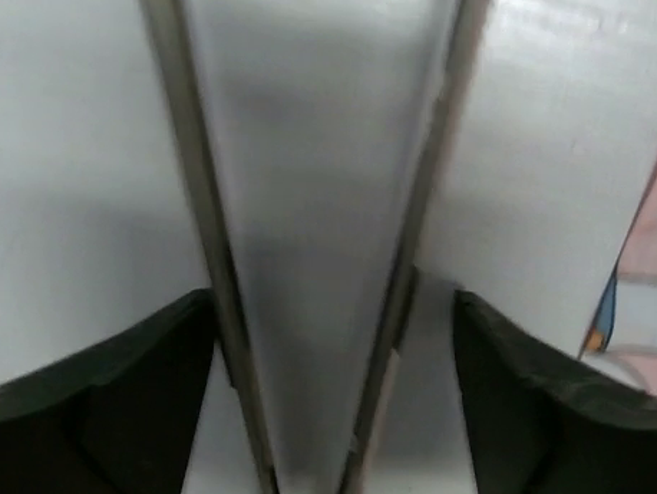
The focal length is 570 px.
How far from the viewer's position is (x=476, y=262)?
0.467 feet

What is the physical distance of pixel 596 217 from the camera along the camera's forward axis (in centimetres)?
13.7

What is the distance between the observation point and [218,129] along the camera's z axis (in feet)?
0.437

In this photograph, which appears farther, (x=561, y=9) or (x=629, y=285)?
(x=629, y=285)

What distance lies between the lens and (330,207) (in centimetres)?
13.9

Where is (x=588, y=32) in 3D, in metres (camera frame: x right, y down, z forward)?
(0.058, -0.048, 0.122)

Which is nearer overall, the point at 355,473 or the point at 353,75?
the point at 353,75

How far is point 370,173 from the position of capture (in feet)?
0.443

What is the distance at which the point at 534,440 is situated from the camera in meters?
0.078

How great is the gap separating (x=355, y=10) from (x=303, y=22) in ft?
0.038

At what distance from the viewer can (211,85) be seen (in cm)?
13.0

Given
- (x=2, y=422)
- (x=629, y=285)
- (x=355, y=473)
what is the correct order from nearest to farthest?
(x=2, y=422) → (x=629, y=285) → (x=355, y=473)

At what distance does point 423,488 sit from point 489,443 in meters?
0.072

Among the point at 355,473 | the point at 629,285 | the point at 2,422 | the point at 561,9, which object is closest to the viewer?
the point at 2,422

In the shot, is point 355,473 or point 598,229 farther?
point 355,473

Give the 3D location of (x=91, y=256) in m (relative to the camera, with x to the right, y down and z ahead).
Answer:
(-0.060, 0.002, 0.146)

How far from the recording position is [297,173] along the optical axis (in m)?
0.136

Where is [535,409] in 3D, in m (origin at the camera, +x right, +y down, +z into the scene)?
(0.029, 0.023, 0.078)

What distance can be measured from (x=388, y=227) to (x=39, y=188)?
8.6 cm

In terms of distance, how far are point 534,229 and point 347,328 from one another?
54 mm

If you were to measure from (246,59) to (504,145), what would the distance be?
0.207 feet

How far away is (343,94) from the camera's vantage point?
129mm

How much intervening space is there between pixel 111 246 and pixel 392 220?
0.071 meters
